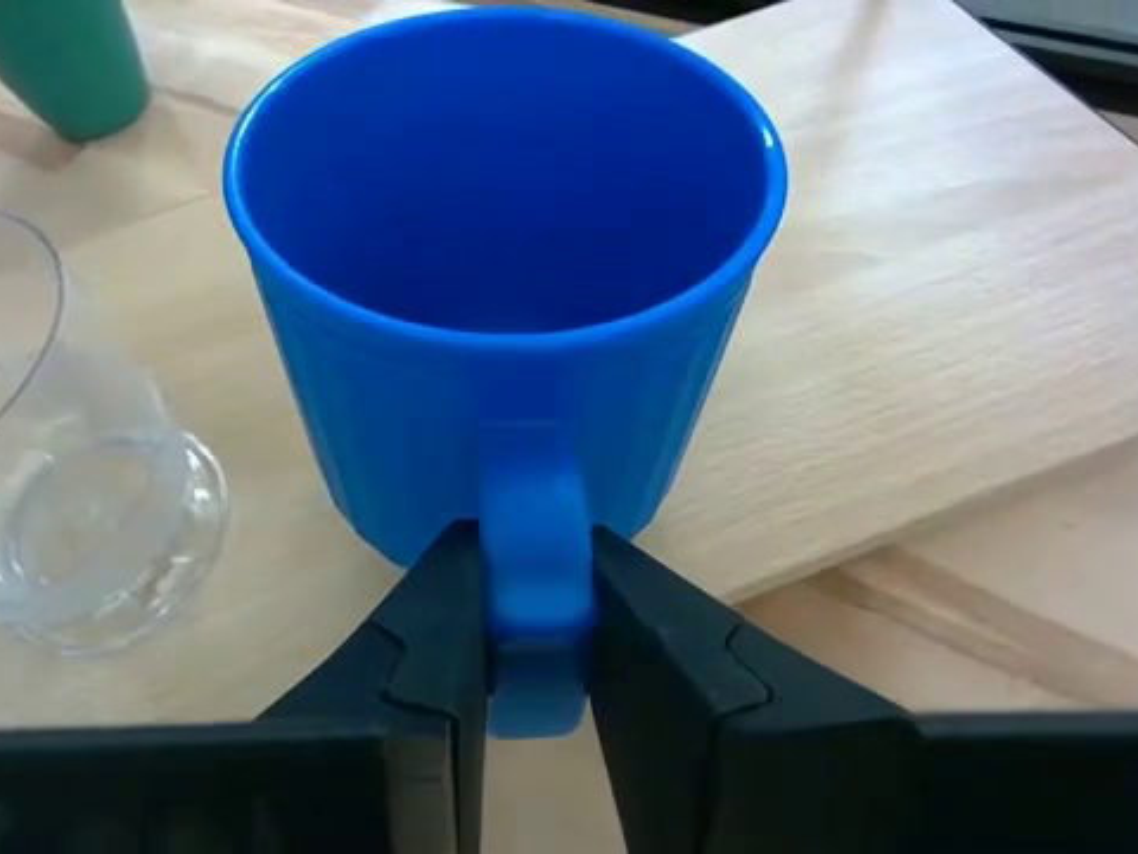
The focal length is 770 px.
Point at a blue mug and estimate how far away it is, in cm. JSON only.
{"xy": [503, 181], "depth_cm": 16.5}
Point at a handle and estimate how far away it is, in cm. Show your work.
Pixel: (534, 511)
Edges: (529, 424), (547, 737)
Size in pixels = sqrt((547 - 529)^2 + (737 - 424)^2) = 314 px
Real size ≈ 4.2 cm
Distance = focal length * real size / size in pixels = 770 * 4.2 / 314 = 10.3 cm
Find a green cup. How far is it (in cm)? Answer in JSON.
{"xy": [55, 46], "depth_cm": 33.4}
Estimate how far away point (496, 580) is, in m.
0.089
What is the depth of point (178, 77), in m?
0.397
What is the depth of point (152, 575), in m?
0.204
